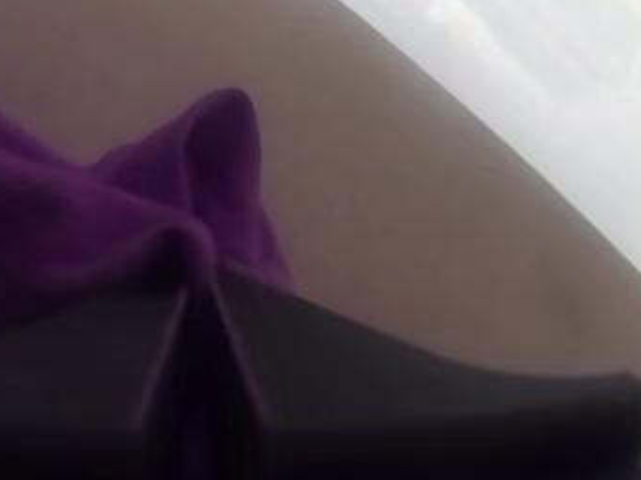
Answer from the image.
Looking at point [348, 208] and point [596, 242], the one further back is point [596, 242].
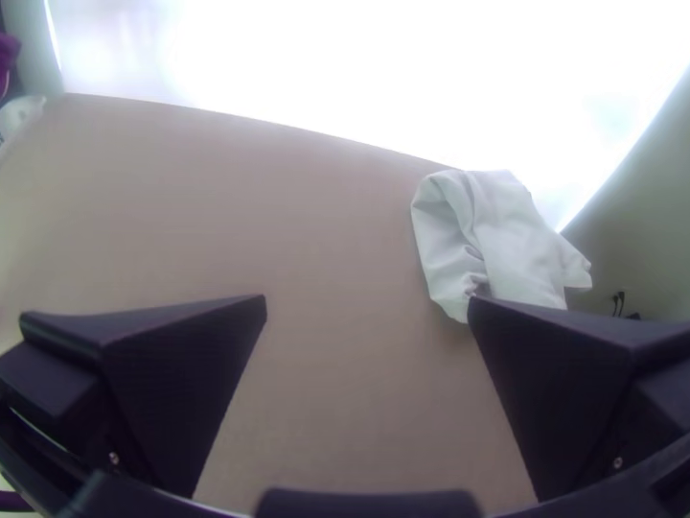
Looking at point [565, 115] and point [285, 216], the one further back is point [565, 115].
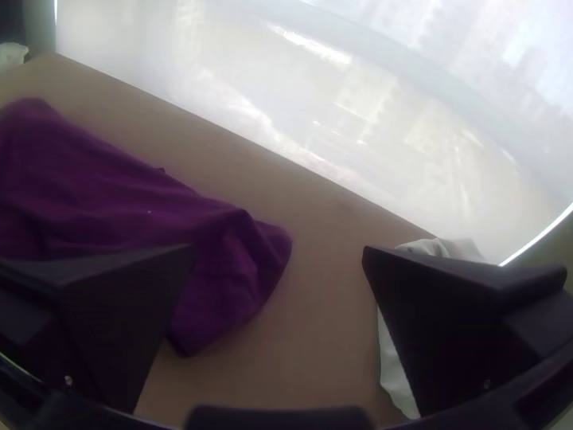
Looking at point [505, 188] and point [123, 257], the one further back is point [505, 188].
